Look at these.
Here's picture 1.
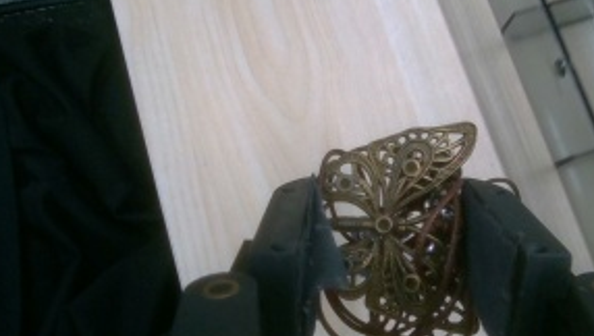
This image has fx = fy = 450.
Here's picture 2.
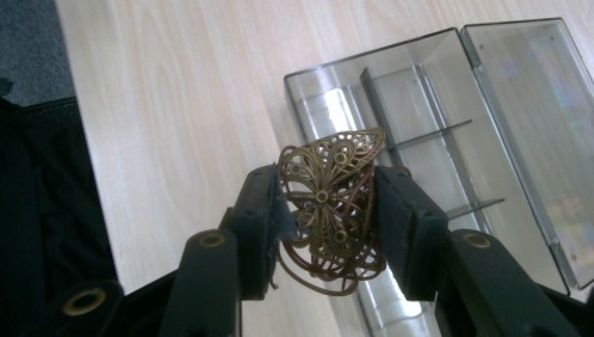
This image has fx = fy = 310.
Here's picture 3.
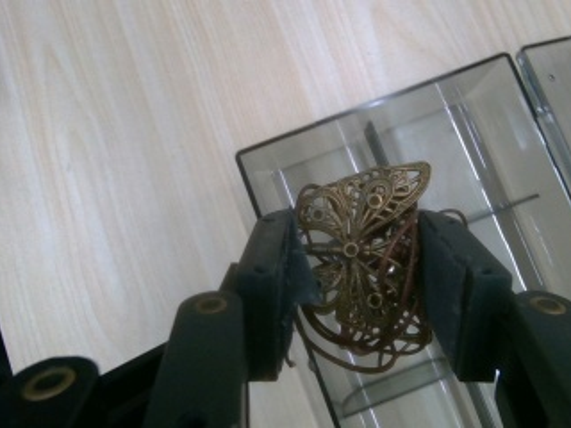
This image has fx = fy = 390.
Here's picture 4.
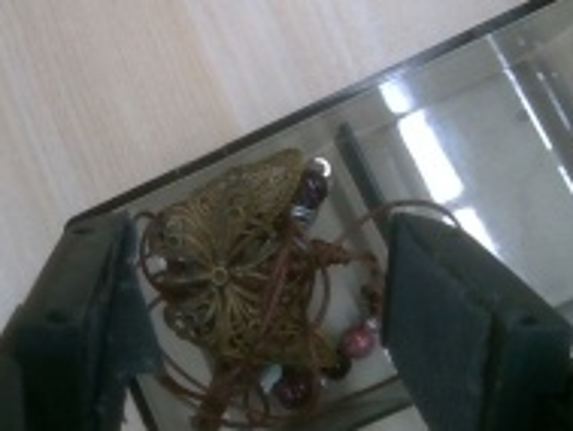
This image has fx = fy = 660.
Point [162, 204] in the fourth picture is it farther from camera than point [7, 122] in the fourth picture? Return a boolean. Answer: false
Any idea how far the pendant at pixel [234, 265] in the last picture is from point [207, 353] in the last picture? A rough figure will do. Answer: They're about 2cm apart.
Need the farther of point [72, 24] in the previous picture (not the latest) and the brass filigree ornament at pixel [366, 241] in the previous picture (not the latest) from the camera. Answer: The farther one is point [72, 24] in the previous picture (not the latest).
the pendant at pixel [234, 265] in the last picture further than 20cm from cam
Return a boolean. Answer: false
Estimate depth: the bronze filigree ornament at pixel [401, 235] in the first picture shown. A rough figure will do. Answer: The bronze filigree ornament at pixel [401, 235] in the first picture shown sits about 10cm away.
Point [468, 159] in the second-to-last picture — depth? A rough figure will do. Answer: 19cm from the camera.
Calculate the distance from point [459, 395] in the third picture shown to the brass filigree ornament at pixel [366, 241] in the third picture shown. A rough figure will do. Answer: I'd say 14cm.
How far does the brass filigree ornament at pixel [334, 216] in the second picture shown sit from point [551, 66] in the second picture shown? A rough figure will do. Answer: ~27cm
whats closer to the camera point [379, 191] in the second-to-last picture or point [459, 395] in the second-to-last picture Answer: Point [379, 191] in the second-to-last picture is closest.
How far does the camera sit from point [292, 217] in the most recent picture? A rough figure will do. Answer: Around 14cm.
